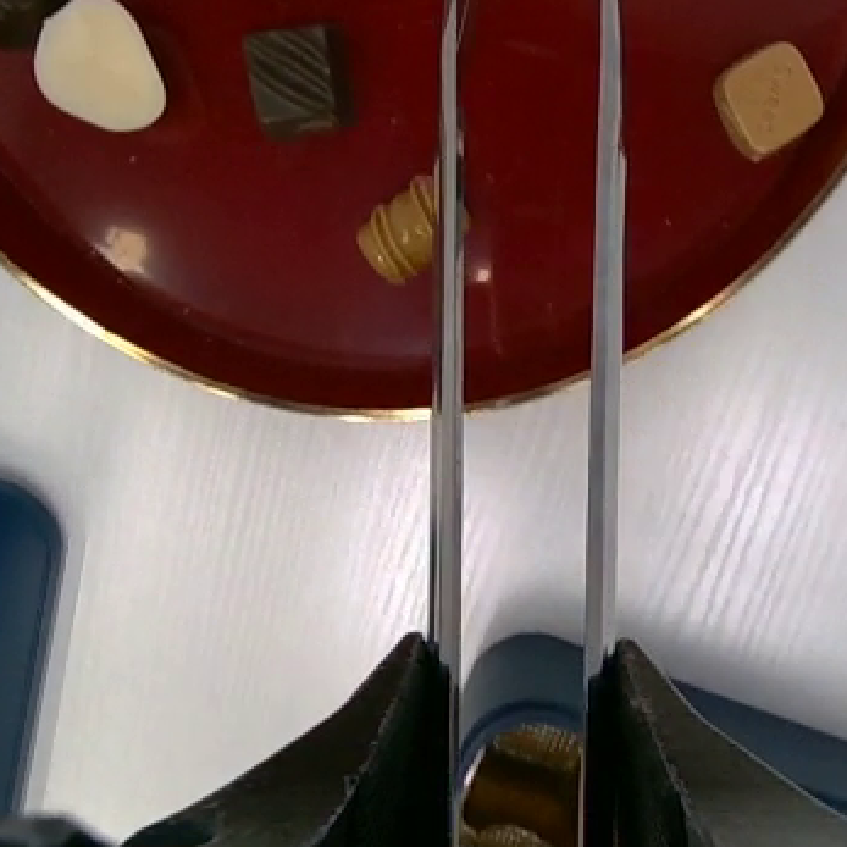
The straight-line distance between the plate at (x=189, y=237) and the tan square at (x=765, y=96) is 17.0 centimeters.
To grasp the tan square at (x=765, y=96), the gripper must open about 2.7 centimeters.
